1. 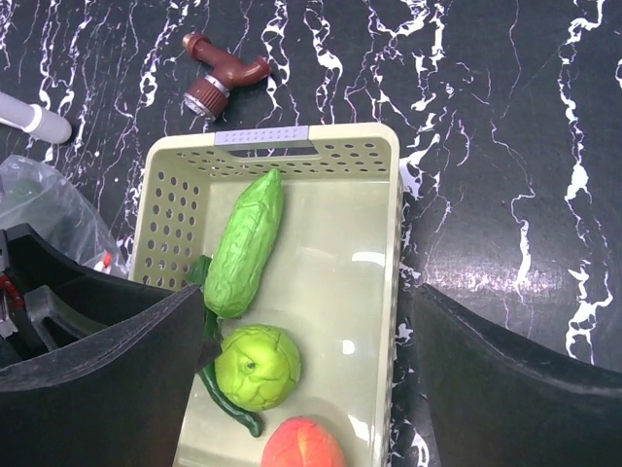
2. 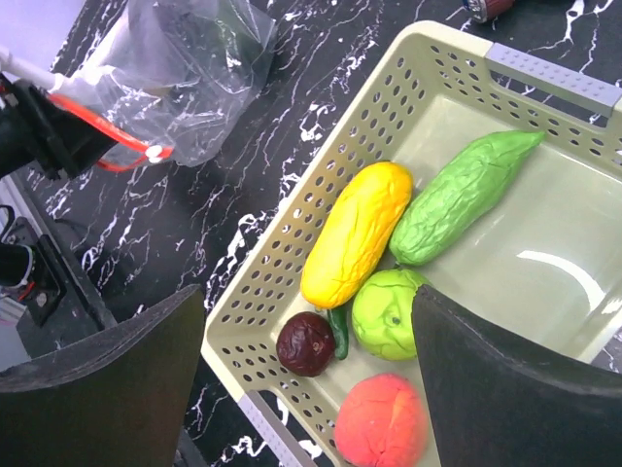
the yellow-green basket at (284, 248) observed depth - 0.339 metres.
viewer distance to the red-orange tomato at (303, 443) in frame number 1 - 0.296 metres.
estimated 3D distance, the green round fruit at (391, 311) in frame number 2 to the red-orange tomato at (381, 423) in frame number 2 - 0.073 metres.
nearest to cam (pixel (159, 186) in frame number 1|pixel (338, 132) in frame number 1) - Pixel (338, 132) in frame number 1.
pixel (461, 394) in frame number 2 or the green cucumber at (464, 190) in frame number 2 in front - Pixel (461, 394) in frame number 2.
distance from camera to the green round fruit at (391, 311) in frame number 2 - 0.277 metres.
